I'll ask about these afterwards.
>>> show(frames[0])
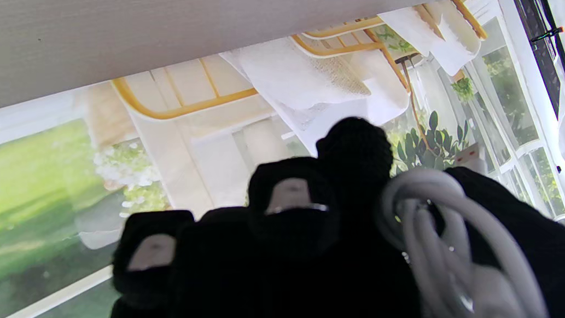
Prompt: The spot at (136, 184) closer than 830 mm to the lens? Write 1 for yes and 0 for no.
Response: 1

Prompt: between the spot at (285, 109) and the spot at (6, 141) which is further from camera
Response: The spot at (285, 109)

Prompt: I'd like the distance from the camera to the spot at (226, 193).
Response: 404 mm

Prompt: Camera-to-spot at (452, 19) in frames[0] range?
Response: 733 mm

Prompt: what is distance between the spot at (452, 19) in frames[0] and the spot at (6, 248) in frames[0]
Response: 930 mm

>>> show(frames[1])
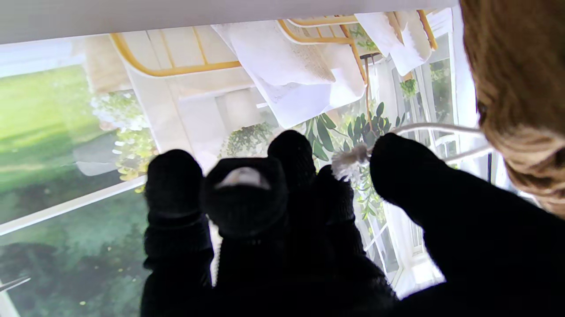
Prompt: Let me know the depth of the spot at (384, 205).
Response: 734 mm

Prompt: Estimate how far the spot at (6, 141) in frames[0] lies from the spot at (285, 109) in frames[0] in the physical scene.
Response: 339 mm

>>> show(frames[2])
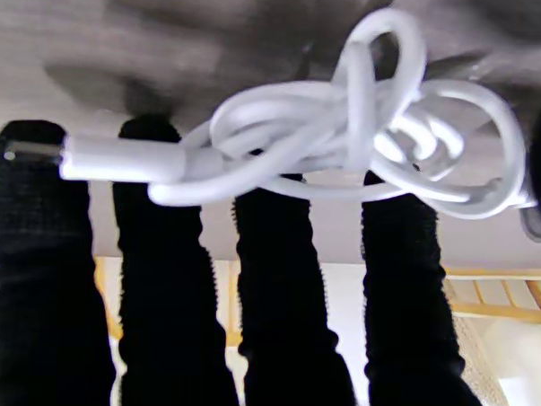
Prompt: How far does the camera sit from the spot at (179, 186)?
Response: 77 mm

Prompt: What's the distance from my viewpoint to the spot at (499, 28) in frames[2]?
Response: 87 mm

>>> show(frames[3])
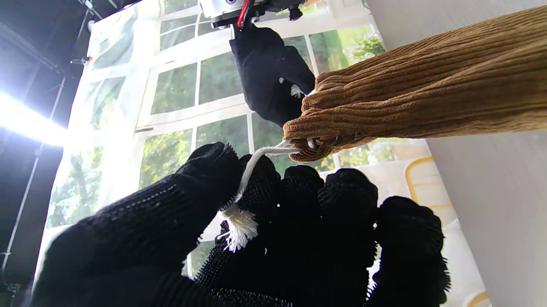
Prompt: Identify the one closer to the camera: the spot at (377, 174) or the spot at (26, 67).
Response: The spot at (377, 174)

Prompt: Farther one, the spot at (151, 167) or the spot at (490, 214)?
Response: The spot at (151, 167)

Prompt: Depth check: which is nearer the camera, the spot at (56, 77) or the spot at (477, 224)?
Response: The spot at (477, 224)

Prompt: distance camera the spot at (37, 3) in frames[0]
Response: 189 mm

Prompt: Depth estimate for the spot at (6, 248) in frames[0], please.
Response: 295 mm

